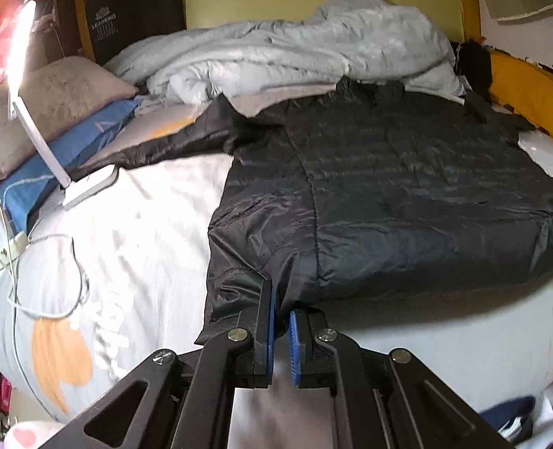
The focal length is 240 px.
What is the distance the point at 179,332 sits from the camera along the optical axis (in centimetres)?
15.8

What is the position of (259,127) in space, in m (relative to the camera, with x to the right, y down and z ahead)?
(-0.027, -0.160, 0.376)

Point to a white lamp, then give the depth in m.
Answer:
(81,187), 0.335 m

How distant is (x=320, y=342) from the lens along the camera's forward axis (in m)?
0.076

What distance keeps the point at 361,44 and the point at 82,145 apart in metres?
0.916

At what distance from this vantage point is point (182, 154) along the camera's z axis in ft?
1.215

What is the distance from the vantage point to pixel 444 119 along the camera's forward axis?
33.5cm

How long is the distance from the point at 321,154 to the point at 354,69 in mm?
528

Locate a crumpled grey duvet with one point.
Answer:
(297, 53)

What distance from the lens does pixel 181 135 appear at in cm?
37.3

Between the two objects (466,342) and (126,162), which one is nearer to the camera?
(466,342)

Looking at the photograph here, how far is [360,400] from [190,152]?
1.300 feet

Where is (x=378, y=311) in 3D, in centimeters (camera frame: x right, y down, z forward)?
(7.5, 6.3, 15.7)

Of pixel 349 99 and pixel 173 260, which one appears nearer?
pixel 173 260

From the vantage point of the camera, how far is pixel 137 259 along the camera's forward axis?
211 mm

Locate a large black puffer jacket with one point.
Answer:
[396,199]

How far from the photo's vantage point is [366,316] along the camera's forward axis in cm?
15.6

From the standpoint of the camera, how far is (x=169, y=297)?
180 mm

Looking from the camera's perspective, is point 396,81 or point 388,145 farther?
point 396,81

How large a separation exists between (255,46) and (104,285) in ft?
2.397
